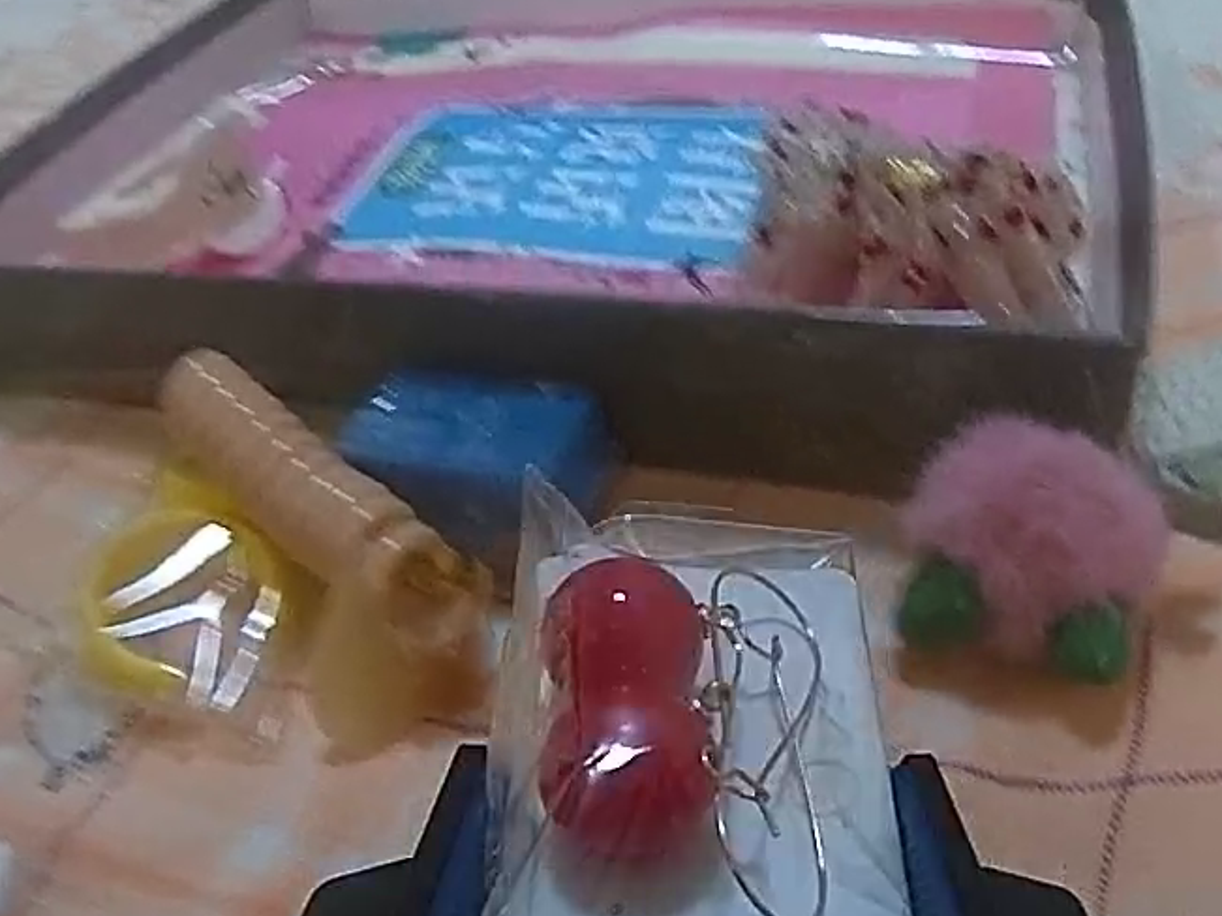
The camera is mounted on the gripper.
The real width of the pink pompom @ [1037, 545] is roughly 3.9 cm.
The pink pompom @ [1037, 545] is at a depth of 15.6 cm.
